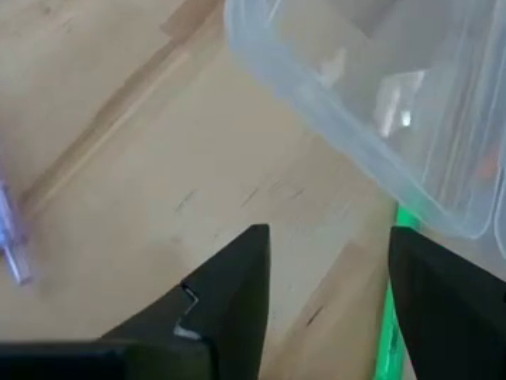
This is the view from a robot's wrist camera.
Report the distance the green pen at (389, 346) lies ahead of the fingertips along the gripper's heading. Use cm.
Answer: 4.7 centimetres
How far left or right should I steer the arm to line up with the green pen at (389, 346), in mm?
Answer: right: 29 millimetres
